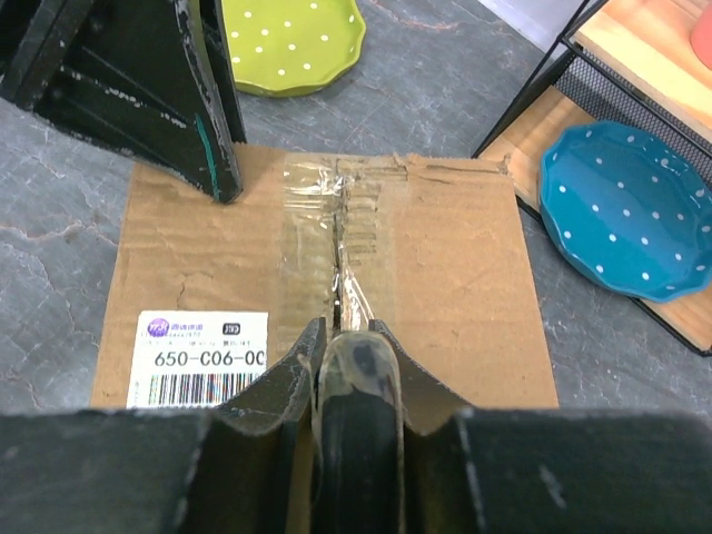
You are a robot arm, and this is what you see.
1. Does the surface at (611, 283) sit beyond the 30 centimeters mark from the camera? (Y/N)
Y
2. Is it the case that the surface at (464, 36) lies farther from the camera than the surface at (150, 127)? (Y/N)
Y
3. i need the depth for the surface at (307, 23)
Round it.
approximately 48 centimeters
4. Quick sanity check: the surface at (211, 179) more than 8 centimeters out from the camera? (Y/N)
Y
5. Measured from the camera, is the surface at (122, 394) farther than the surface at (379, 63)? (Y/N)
N
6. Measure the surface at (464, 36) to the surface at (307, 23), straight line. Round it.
approximately 19 centimeters
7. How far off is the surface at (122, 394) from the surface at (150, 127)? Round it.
approximately 10 centimeters
